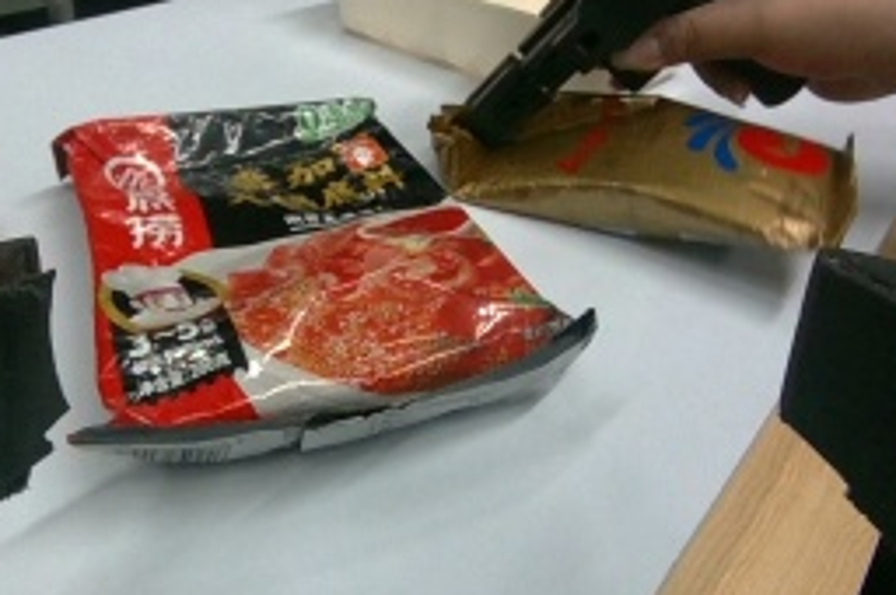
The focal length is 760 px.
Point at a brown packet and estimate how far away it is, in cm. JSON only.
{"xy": [621, 166], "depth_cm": 33.2}
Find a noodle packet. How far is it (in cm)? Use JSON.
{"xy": [316, 313], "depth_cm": 21.7}
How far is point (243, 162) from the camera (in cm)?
34.1
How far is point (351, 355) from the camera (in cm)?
20.9
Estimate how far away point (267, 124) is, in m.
0.355
